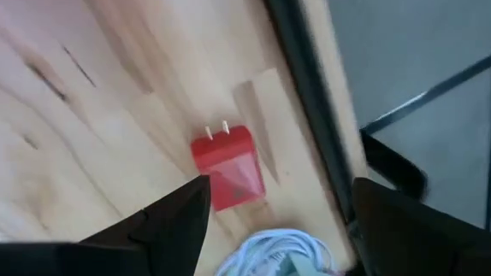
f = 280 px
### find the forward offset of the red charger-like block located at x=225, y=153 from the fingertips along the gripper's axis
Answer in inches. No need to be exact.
Around 4 in to go.

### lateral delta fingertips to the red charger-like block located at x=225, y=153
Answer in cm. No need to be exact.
Looks like 3 cm left.

